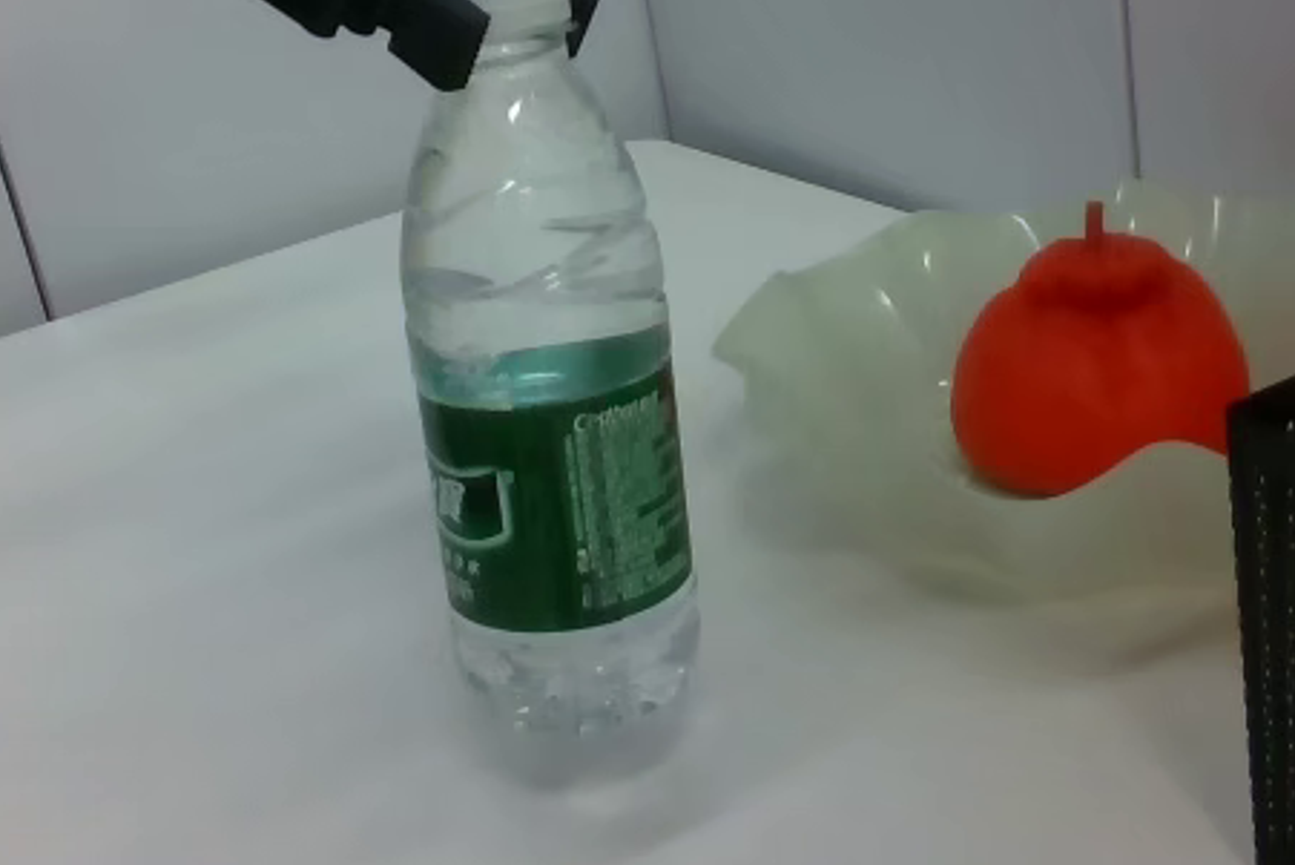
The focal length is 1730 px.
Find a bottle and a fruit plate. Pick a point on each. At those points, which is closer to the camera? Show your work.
Bottle: at (532, 257), depth ≈ 39.1 cm
Fruit plate: at (842, 346), depth ≈ 58.6 cm
Comparison: 39.1 < 58.6
Closer: bottle
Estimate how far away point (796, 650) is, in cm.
48.2
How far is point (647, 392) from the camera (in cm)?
40.5
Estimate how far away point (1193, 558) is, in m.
0.454
